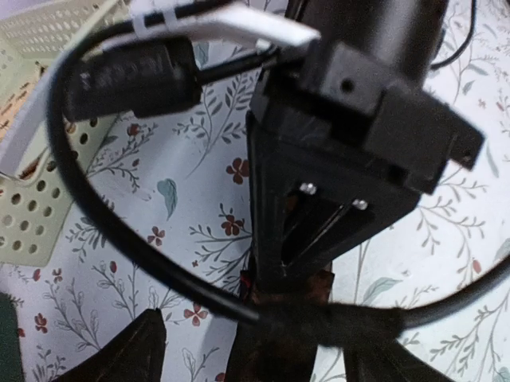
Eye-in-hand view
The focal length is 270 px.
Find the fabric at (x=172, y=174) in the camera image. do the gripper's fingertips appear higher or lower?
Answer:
lower
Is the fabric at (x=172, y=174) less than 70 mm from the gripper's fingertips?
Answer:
no
